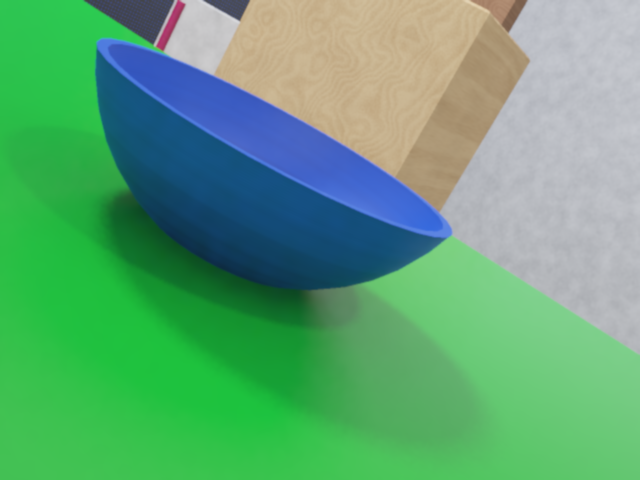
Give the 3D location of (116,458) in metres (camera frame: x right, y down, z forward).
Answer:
(-0.029, 0.032, 0.111)

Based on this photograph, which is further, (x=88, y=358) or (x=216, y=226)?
(x=216, y=226)

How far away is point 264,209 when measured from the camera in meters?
0.17

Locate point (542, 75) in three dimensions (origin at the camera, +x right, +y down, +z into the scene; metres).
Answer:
(1.065, -0.787, 3.670)

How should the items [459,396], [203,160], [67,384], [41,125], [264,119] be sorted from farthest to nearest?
1. [264,119]
2. [41,125]
3. [459,396]
4. [203,160]
5. [67,384]

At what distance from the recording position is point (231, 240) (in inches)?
7.20

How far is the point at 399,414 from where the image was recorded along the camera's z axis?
0.18m

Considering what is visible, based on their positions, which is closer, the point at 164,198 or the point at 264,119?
the point at 164,198

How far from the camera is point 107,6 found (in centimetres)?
327.8

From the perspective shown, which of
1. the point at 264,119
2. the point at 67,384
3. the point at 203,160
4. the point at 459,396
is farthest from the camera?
the point at 264,119

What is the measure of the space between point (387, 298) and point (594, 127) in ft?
11.32

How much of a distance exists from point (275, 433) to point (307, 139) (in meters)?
0.15

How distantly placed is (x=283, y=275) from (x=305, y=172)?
0.266 ft

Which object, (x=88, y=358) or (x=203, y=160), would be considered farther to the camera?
(x=203, y=160)

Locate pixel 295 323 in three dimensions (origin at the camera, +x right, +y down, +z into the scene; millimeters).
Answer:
(-6, 21, 195)

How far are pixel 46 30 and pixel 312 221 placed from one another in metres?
0.28

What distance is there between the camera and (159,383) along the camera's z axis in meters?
0.14

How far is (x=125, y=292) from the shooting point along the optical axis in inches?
6.35

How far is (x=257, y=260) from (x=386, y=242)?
0.03m

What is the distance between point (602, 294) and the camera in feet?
10.79

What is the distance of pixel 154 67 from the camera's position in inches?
9.41

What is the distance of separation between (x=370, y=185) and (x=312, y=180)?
0.068 feet

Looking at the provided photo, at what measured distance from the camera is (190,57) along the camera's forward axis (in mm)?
2290
